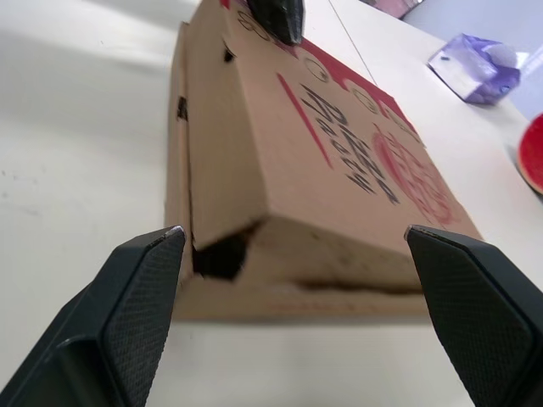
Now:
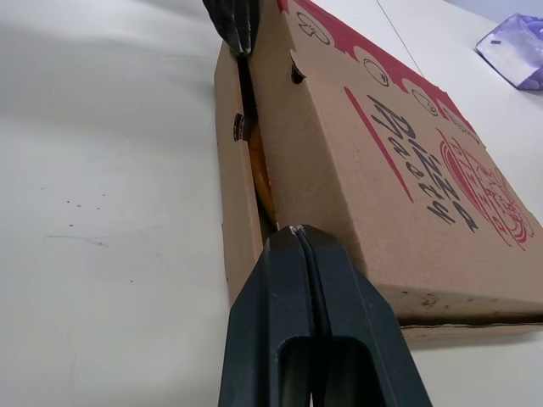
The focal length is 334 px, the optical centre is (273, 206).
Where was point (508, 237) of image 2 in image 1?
[430, 217]
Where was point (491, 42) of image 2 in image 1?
[441, 59]
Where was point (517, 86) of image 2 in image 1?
[464, 99]
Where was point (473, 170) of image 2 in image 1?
[405, 161]
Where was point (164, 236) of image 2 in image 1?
[100, 209]
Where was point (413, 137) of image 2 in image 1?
[344, 124]
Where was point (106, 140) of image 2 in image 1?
[49, 120]
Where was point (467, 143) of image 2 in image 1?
[401, 138]
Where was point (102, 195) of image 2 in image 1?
[39, 169]
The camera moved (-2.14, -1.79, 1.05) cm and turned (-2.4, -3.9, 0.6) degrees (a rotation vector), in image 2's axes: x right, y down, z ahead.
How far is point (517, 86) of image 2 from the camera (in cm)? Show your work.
Match in image 1: (464, 99)
Lens distortion: small
With the camera's turn undone = (464, 99) rotated by (2.4, 3.9, -0.6) degrees = (497, 76)
Shift in x = 497 − 517 = -20 px
Pixels from centre = 497 − 273 = 224 px
Depth = (focal length × move right − pixels from centre × move ahead) ÷ shift = (334 × (-2.14) − 224 × 1.05) ÷ (-20) = (-714.76 − 235.2) ÷ (-20) = -949.96 ÷ (-20) = 47.5 cm
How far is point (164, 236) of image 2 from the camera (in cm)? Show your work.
Match in image 1: (100, 209)
Lens distortion: small
With the camera's turn undone = (100, 209) rotated by (2.4, 3.9, -0.6) degrees = (128, 197)
Shift in y = 197 − 236 = -39 px
Pixels from centre = 197 − 206 = -9 px
Depth = (focal length × move down − pixels from centre × move ahead) ÷ shift = (334 × (-1.79) − (-9) × 1.05) ÷ (-39) = (-597.86 − (-9.45)) ÷ (-39) = -588.41 ÷ (-39) = 15.1 cm
